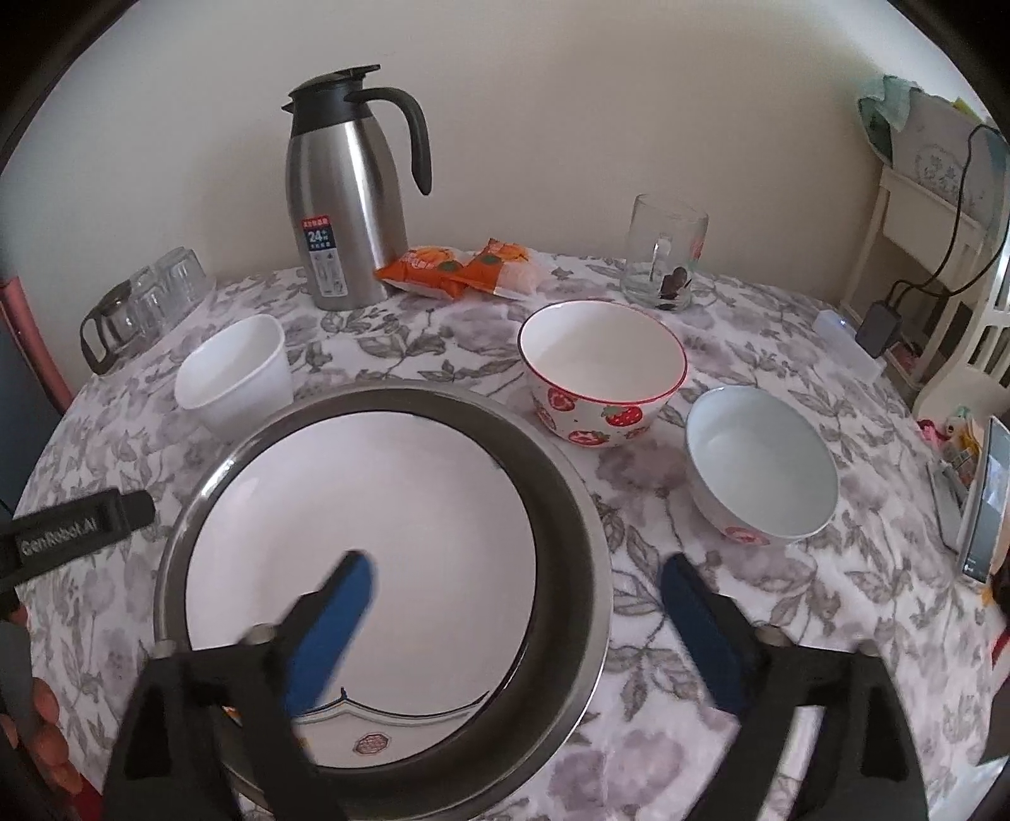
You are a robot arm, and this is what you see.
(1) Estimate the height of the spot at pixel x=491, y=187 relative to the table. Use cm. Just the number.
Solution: 8.4
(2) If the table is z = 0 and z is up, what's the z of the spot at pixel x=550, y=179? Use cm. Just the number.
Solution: 9.7
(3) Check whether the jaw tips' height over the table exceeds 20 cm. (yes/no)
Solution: No.
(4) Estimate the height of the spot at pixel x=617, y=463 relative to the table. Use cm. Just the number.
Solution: 0.0
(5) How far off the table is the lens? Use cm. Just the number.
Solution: 20.8
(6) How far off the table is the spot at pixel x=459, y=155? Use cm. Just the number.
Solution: 13.2
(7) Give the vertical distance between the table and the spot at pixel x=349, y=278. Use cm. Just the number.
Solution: 3.8
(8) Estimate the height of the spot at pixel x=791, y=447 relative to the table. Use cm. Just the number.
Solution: 3.4
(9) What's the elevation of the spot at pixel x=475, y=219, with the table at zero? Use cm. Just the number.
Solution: 3.9
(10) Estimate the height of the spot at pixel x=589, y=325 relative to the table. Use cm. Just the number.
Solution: 3.9
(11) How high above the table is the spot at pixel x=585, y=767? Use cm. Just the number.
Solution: 0.0
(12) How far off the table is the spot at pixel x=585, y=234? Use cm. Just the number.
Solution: 1.9
